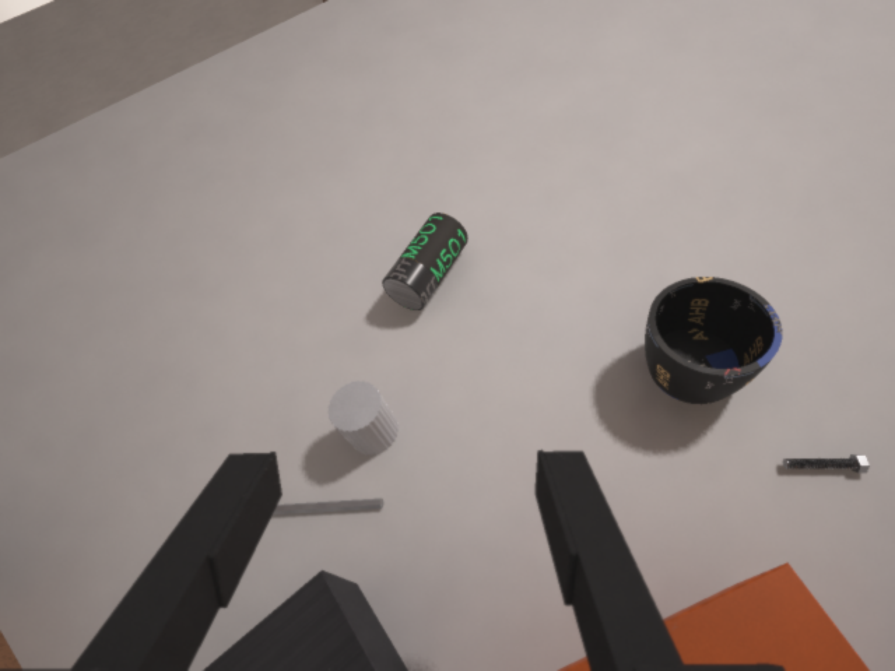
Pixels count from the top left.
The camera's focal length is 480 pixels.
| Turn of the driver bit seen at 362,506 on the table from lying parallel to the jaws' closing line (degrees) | 0 |
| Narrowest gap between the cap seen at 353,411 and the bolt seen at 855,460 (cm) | 15.6 |
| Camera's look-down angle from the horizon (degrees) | 54 |
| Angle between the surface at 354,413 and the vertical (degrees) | 90 |
